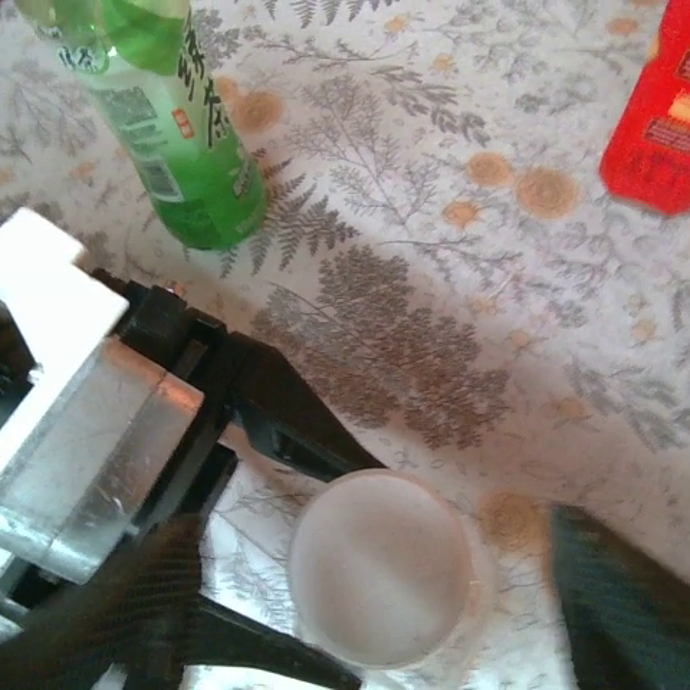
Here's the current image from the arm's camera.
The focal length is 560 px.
[request] On a mirror-reversed display of this view, which side of the white cap at (378, 568) would the green bottle at (178, 130) show up on, right or left?
[reply] right
[request] Trimming the image from the top edge downward, which of the white cap at (378, 568) or the green bottle at (178, 130) stays visible longer?
[reply] the white cap
[request] If the aim is to nudge the white cap at (378, 568) so it ends up further from the green bottle at (178, 130), should the gripper contact the white cap at (378, 568) on its right or left side from the camera's perspective?
[reply] left
[request] Which wording, farther from or closer to, turns 'the white cap at (378, 568) is ___ the lens than the green bottle at (178, 130)' into a correct statement?
[reply] closer to
